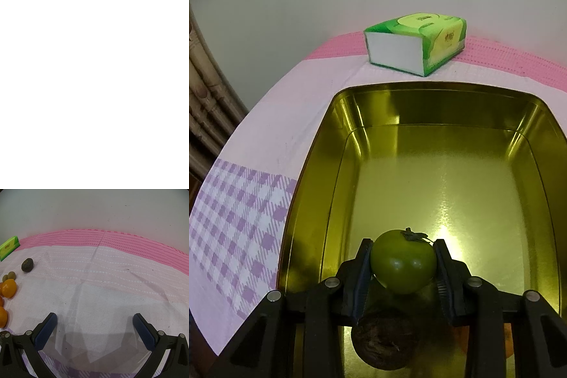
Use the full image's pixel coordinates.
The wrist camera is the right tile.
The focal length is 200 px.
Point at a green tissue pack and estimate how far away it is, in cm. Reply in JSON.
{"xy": [416, 43], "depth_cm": 18.3}
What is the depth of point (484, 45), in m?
0.274
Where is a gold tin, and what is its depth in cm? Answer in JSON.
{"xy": [437, 110], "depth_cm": 15.7}
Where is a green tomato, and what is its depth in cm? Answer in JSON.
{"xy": [403, 263], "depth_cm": 9.3}
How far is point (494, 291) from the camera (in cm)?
6.8
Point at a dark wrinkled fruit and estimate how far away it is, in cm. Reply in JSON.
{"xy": [384, 342], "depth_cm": 8.0}
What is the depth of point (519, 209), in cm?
13.5
